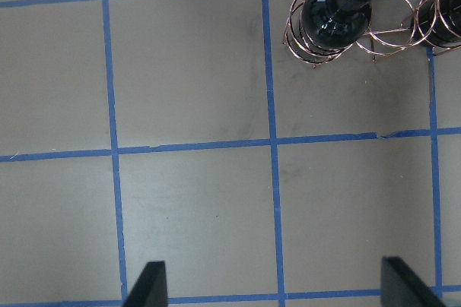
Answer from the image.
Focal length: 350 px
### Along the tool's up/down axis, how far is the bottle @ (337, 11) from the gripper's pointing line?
Aligning the fingers with the bottle @ (337, 11), as seen in the wrist camera, takes a vertical move of 6.3 inches up.

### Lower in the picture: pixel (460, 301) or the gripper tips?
Pixel (460, 301) is lower in the picture.

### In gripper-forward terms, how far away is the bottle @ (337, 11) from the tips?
The forward offset of the bottle @ (337, 11) from the gripper's fingertips along the tool axis is 7.4 inches.

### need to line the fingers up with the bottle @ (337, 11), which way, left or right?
With respect to the fingers, the bottle @ (337, 11) is located on the right.

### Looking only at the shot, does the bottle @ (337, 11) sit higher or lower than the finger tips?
The bottle @ (337, 11) is higher in the shot.

